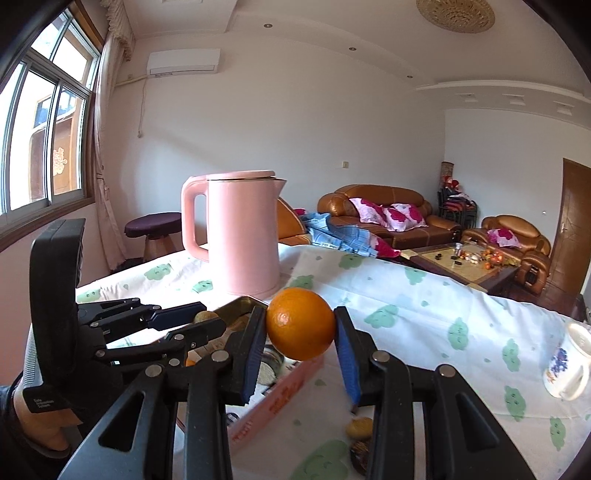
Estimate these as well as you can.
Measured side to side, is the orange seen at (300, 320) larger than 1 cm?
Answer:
yes
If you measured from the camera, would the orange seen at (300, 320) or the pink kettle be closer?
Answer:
the orange
